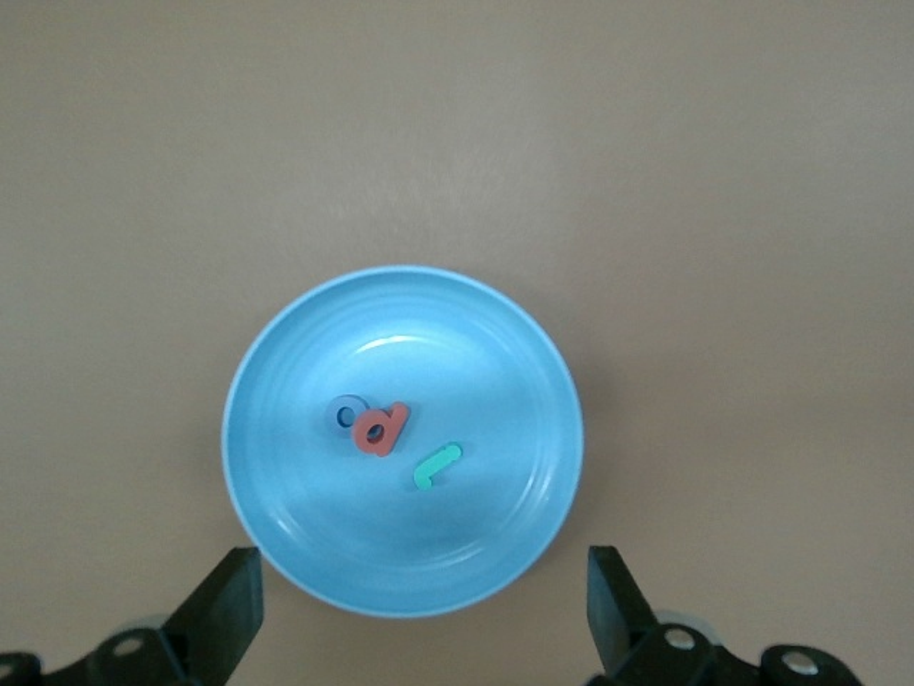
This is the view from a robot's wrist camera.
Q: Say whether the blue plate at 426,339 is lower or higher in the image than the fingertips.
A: The blue plate at 426,339 is higher in the image.
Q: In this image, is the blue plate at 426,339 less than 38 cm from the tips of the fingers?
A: yes
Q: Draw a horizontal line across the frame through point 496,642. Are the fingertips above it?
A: Yes.
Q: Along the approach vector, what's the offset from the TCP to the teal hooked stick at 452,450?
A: Still 15.9 cm.
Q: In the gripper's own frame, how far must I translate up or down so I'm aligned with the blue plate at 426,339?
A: It's 5.4 cm up.
